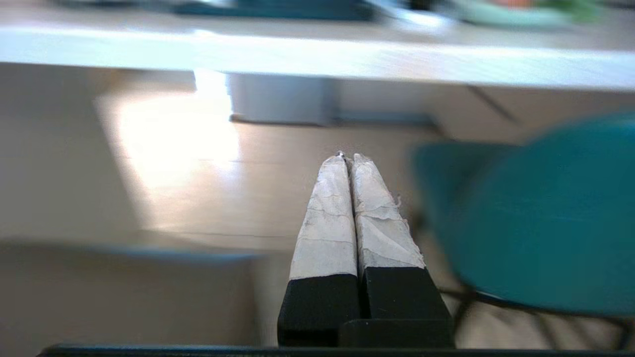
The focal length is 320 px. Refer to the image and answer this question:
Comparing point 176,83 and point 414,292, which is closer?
point 414,292

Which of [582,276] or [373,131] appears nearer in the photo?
[582,276]

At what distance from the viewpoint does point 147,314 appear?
37.8 cm

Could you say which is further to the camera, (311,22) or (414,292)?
(311,22)

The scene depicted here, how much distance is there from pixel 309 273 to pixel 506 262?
0.41 m

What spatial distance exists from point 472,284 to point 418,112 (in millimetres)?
2021

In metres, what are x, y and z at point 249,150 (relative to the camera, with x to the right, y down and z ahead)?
(-0.424, -0.188, 1.969)

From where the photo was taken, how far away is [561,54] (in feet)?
1.23

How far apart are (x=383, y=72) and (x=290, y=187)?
1291 mm

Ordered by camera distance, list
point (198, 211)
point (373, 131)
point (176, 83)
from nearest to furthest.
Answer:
point (198, 211), point (373, 131), point (176, 83)

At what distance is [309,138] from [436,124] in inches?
35.45

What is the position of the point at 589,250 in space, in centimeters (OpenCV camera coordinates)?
(29.5, 7.5, 34.9)

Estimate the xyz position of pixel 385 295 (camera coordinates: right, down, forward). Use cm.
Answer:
(1.5, 2.6, 7.3)

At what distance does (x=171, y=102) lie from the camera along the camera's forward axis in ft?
8.52

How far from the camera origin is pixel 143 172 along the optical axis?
1714 mm

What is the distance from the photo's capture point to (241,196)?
1571mm

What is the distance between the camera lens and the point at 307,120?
7.438ft

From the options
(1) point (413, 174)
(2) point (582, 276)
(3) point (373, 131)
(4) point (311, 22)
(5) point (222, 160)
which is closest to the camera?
(2) point (582, 276)

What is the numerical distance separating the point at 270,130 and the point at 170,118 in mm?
749

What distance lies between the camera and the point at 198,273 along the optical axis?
0.43 m

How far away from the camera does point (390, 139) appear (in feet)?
7.13

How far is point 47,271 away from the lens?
0.43 metres

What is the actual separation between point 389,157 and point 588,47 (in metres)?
1.55
